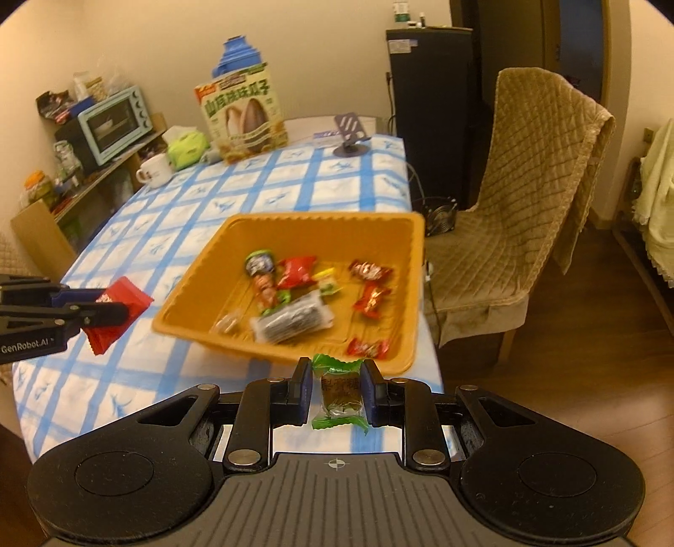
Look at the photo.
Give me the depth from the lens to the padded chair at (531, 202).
about 66.6 cm
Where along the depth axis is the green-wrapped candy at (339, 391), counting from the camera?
about 12.2 cm
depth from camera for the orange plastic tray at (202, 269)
about 37.7 cm
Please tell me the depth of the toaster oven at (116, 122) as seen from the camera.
about 114.2 cm
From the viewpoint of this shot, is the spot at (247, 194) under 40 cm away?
no
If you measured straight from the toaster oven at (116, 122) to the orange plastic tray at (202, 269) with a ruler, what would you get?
about 147.4 cm
